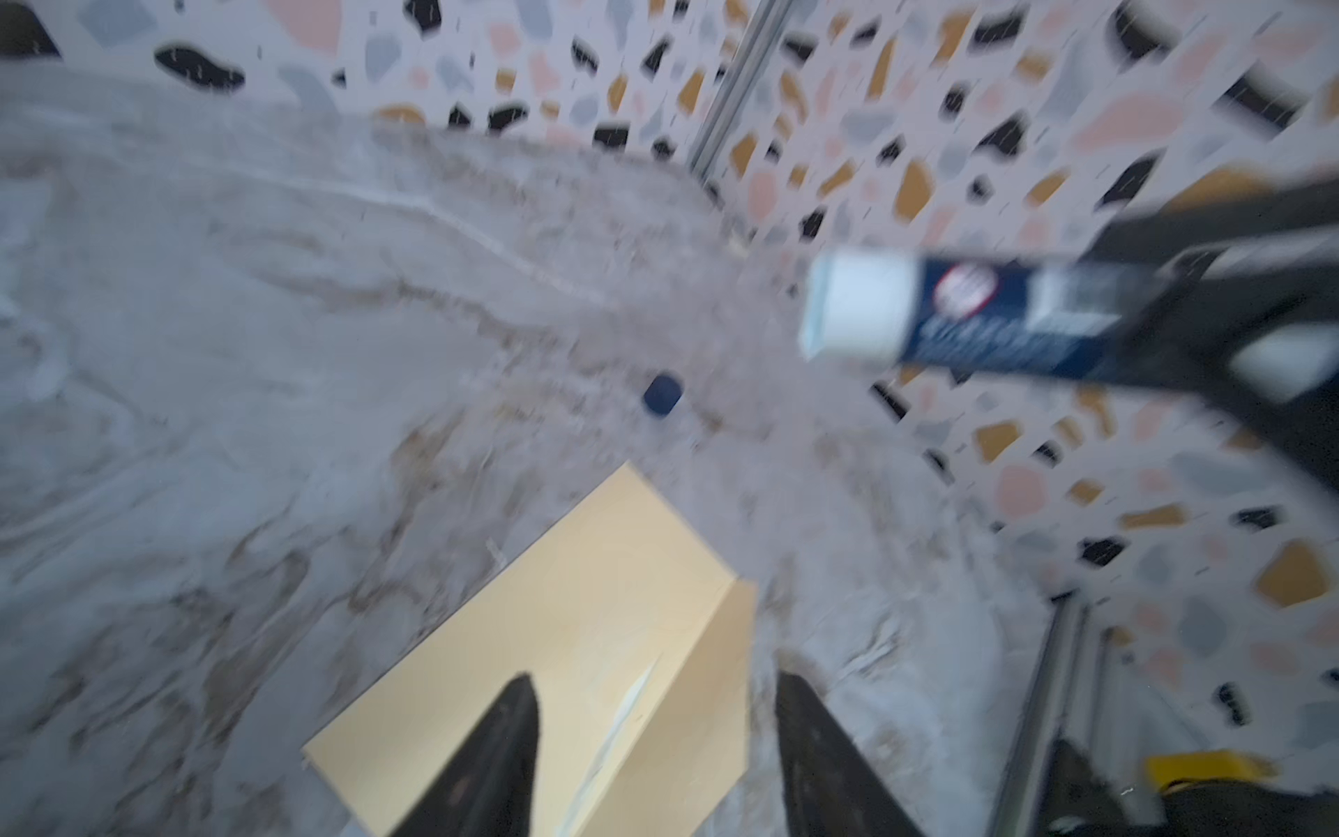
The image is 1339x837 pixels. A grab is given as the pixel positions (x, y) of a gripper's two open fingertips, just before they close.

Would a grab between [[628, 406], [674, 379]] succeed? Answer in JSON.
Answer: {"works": true}

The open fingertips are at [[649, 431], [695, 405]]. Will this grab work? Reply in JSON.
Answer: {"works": false, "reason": "slips"}

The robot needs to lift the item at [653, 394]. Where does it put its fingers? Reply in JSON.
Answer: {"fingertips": [[636, 383], [681, 418]]}

